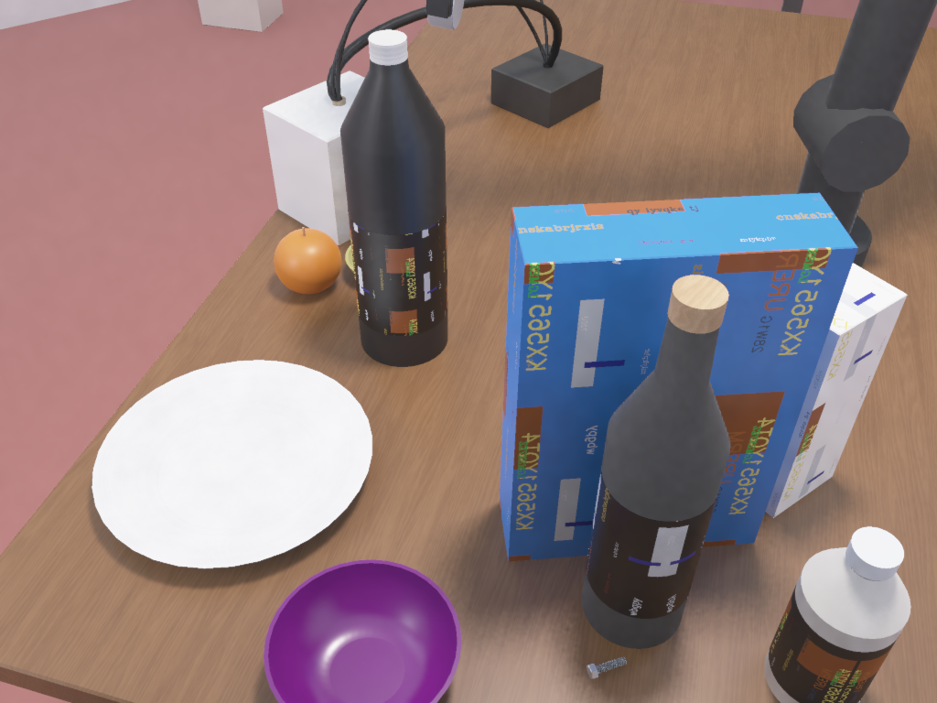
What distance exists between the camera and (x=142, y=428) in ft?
2.656

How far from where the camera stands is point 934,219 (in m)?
1.087

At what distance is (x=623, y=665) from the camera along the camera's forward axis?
0.658 m

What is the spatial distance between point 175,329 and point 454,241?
39.83 inches

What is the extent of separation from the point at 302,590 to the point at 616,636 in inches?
9.03

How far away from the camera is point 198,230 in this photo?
7.006 ft

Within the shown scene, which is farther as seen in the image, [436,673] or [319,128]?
[319,128]

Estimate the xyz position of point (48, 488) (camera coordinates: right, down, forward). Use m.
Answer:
(-0.717, 0.233, 1.561)

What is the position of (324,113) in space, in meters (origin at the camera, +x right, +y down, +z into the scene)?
(-0.157, -0.259, 0.995)

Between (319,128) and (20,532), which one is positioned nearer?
(20,532)

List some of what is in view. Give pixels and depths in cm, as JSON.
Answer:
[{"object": "bottle", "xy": [397, 209], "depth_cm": 77.0}, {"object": "plate", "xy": [231, 464], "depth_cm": 79.3}]

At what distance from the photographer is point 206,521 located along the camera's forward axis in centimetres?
74.7

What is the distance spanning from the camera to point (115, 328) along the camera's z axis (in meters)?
1.873

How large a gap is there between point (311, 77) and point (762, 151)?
1.836 meters

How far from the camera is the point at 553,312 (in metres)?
0.555

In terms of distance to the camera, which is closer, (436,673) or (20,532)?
(436,673)

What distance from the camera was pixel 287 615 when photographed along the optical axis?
648 mm

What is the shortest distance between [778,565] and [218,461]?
473mm
